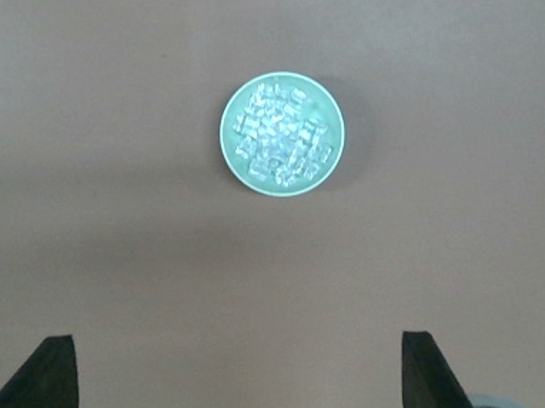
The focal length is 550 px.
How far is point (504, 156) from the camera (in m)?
0.644
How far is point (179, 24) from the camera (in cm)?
64.4
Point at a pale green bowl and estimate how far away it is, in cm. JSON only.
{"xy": [290, 169], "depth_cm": 62.8}
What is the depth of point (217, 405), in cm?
69.3
